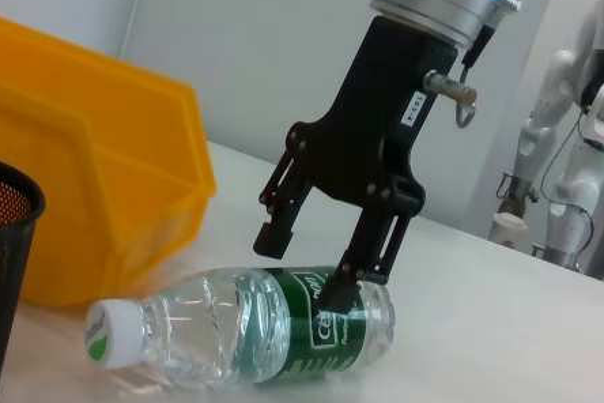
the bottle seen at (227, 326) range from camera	41.7 cm
